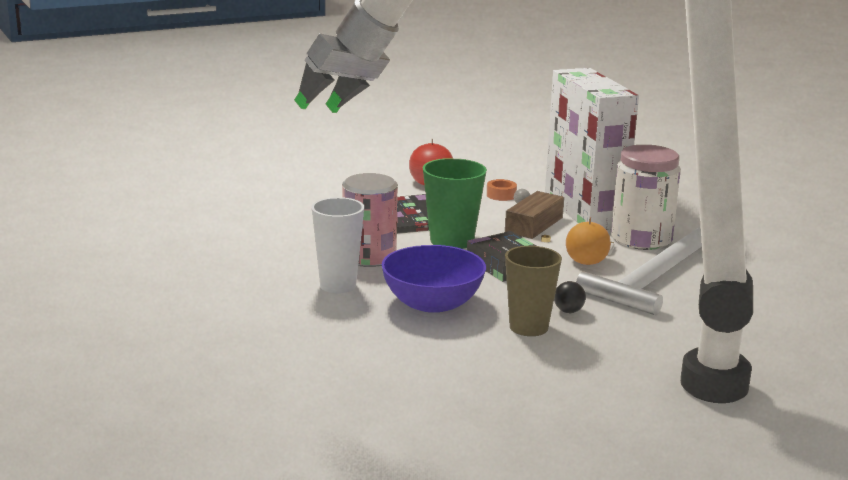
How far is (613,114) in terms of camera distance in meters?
1.656

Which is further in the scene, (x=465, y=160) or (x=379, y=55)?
(x=465, y=160)

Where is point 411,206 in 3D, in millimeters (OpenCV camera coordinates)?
(-19, -50, 1767)

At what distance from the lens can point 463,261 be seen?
59.63 inches

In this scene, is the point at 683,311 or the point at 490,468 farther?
the point at 683,311

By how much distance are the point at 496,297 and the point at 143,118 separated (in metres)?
0.949

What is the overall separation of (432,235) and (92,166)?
62.4 centimetres

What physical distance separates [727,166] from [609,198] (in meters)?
0.517

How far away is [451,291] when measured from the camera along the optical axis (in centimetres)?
141.6

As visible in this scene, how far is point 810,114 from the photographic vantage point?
230.4cm

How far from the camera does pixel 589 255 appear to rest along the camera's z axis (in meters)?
1.580

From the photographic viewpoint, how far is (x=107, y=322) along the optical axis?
141.6cm

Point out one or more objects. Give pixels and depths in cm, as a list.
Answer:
- jar [646,196]: 162.5 cm
- hammer [641,277]: 152.1 cm

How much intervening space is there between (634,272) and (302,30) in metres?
1.550

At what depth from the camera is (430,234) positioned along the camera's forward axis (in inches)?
65.33

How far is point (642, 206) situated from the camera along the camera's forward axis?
163.2 centimetres

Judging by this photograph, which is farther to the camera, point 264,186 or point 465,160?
point 264,186

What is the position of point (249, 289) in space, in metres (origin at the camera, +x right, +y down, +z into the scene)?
(-0.222, 0.063, 1.511)
